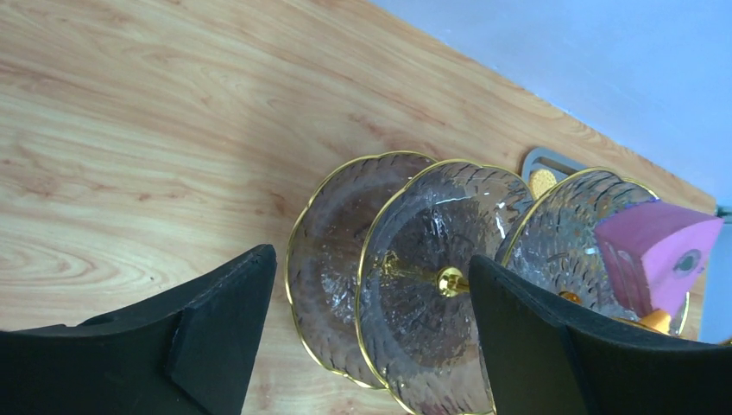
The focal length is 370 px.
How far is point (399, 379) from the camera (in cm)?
26.0
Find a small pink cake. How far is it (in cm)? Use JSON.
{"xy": [657, 238], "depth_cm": 17.4}
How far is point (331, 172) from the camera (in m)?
0.38
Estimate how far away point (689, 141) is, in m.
0.54
